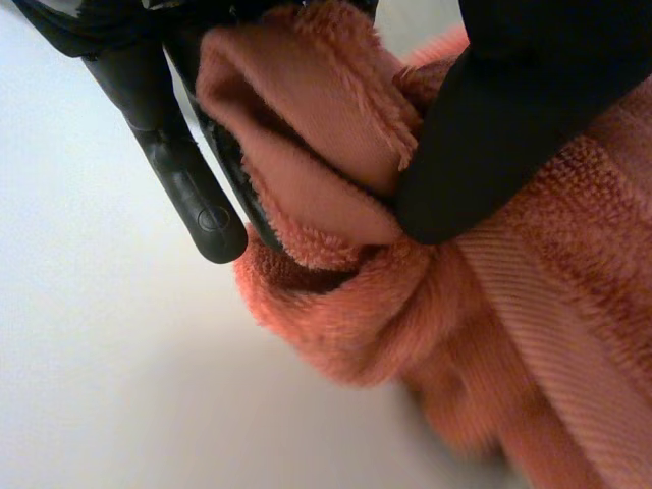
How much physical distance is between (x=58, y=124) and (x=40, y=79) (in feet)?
0.23

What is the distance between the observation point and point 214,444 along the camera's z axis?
1.493 ft

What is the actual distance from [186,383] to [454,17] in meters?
0.55

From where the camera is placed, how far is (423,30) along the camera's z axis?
0.49 meters

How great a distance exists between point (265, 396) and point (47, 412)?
25.5cm

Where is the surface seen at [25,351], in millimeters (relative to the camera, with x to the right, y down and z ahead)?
(-357, 123, 469)

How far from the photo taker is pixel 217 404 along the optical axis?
46.8 cm

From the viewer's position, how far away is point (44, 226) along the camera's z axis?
1.594ft

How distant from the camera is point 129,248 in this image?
1.628 feet

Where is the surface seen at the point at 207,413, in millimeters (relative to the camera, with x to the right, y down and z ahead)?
(-140, 194, 467)

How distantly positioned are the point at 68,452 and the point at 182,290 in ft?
0.73

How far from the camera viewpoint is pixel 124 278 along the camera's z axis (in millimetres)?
493

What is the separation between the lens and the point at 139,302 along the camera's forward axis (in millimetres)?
491

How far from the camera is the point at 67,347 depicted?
1.562 feet
